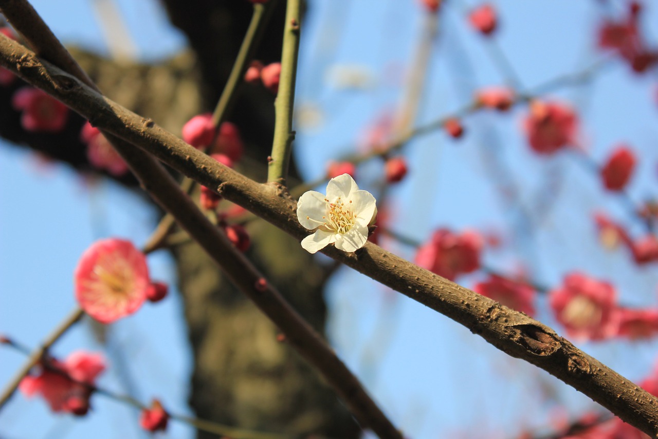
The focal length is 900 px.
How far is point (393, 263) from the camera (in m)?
0.19
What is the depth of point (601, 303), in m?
0.40
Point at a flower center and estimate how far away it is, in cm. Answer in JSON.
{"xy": [112, 279], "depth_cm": 28.7}
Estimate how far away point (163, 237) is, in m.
0.28
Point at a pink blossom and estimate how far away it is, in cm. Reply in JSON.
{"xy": [111, 279], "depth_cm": 28.7}
